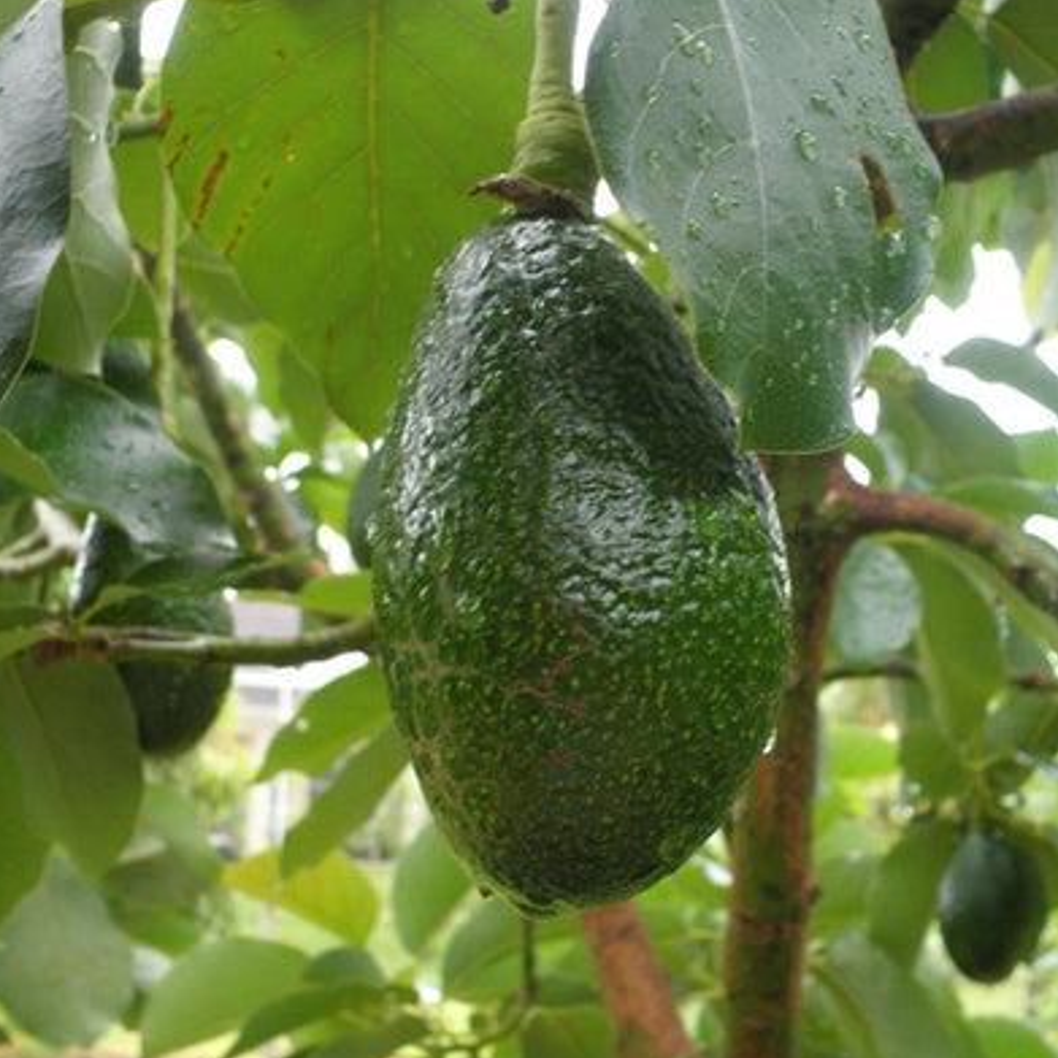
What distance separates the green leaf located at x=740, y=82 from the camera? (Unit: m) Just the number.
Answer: 0.466
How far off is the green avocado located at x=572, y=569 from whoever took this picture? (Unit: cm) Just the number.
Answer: 49.6
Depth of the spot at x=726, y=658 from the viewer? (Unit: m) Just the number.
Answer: 0.501
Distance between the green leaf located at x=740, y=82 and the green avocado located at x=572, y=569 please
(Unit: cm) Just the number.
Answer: 9.0
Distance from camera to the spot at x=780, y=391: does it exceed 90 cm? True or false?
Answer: false
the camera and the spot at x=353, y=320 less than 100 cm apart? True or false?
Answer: true
